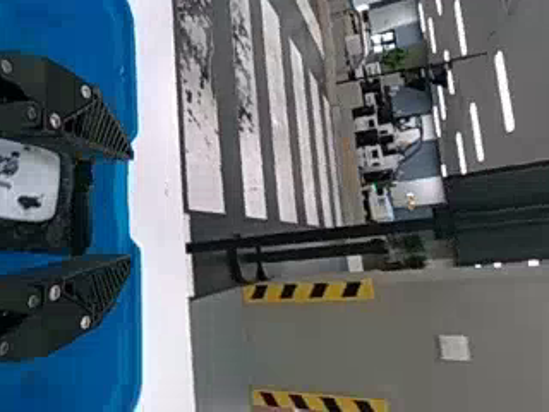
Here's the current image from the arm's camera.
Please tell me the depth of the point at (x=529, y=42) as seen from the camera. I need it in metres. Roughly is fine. about 4.7 m
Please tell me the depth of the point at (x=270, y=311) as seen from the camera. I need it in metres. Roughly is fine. about 2.3 m
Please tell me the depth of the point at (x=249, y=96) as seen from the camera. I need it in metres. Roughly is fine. about 2.9 m
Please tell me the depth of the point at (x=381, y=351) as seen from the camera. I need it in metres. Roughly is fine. about 2.1 m
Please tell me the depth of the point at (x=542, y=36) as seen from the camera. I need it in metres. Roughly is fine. about 4.3 m
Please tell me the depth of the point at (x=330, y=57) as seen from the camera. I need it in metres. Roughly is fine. about 6.7 m
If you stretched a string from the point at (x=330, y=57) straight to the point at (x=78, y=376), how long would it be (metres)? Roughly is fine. about 7.1 m
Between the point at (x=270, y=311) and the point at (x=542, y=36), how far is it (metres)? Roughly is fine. about 4.4 m
